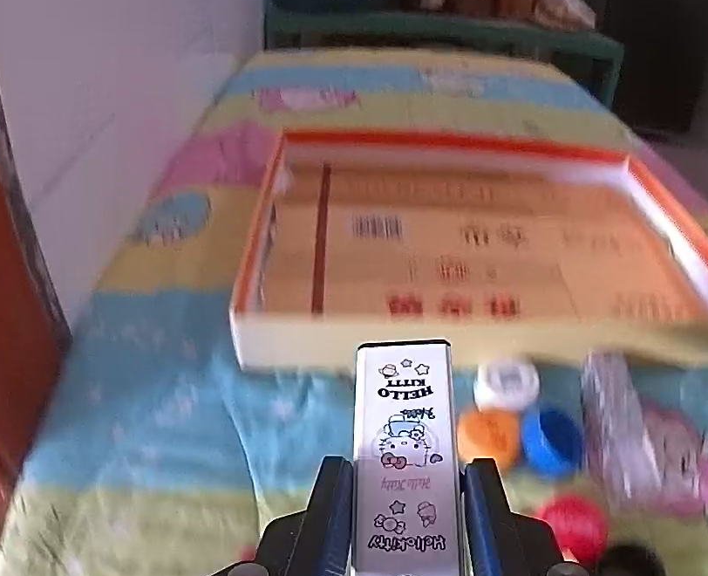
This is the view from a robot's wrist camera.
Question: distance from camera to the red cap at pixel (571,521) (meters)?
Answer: ~0.178 m

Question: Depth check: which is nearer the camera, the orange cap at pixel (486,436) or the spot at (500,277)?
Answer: the orange cap at pixel (486,436)

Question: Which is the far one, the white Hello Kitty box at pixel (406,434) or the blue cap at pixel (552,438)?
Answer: the blue cap

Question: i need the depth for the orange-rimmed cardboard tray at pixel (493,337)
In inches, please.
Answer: ~9.6 in

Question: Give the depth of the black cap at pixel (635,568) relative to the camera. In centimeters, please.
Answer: ~16.2 cm

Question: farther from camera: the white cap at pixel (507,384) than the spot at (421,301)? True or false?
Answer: false

